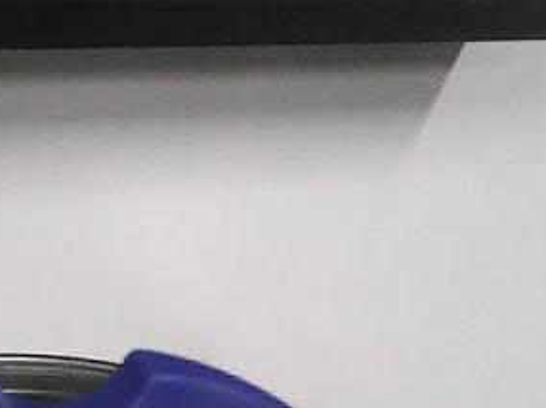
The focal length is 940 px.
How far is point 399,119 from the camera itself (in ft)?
1.478

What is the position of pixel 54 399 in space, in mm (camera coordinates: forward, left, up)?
(182, 43, -39)

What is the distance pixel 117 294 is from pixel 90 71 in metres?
0.102

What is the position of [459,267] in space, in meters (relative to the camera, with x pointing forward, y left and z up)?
(0.508, -0.096, -0.034)

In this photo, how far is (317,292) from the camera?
46.8 cm

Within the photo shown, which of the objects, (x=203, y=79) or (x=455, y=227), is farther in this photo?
(x=455, y=227)

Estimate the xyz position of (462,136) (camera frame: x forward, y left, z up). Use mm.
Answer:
(474, -90, 32)

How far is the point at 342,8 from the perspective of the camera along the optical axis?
0.339m

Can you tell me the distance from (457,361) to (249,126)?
207mm

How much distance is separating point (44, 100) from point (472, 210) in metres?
0.237

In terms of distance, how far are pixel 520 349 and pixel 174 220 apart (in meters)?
0.247

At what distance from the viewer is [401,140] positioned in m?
0.456

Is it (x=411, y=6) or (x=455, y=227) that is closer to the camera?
(x=411, y=6)

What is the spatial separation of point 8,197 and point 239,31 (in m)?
0.117

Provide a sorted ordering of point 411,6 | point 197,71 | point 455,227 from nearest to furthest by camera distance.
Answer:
point 411,6 → point 197,71 → point 455,227

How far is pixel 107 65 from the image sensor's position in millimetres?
368

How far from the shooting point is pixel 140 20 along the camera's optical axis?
302mm

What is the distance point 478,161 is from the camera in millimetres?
484

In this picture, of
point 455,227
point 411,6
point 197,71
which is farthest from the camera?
point 455,227

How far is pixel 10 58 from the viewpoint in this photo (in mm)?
348

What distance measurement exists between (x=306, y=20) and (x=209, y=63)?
67 millimetres

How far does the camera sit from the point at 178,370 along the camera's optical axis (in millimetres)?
123
